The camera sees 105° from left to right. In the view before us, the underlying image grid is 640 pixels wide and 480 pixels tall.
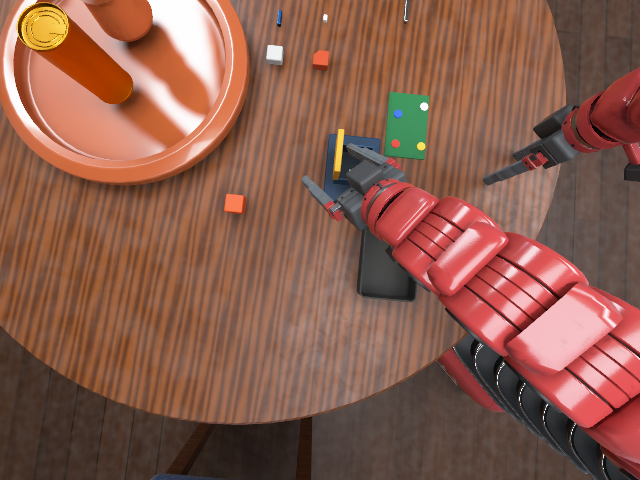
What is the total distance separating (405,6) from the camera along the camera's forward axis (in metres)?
0.49

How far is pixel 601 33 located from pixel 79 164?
7.752 feet

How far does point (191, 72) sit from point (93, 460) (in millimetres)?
1733

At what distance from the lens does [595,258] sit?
4.130ft

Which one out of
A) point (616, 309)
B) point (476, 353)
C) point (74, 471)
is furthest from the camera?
point (74, 471)

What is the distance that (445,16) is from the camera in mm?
498

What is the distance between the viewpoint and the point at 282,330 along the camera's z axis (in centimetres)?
45.6

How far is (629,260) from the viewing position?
1.26 m

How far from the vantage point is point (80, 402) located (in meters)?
1.17

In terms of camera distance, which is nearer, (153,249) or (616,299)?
(616,299)

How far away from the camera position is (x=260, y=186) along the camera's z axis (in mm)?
471

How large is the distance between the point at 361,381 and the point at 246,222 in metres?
0.37

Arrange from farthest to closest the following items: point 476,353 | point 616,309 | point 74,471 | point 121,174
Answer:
1. point 74,471
2. point 476,353
3. point 121,174
4. point 616,309

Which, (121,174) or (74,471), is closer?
(121,174)

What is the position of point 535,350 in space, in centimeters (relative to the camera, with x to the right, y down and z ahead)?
(14.3, 7.3, 16.3)

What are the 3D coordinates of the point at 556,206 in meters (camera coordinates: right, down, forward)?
(1.224, -0.173, 1.271)

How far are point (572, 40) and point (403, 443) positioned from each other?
2279mm

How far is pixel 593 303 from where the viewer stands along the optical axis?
0.507 feet

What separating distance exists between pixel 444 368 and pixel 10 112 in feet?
5.00

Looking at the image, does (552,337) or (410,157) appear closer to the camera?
(552,337)

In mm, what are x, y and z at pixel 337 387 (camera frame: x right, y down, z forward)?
(32, 271, 452)

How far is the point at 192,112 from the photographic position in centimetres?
46.1

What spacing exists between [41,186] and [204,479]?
0.86 meters
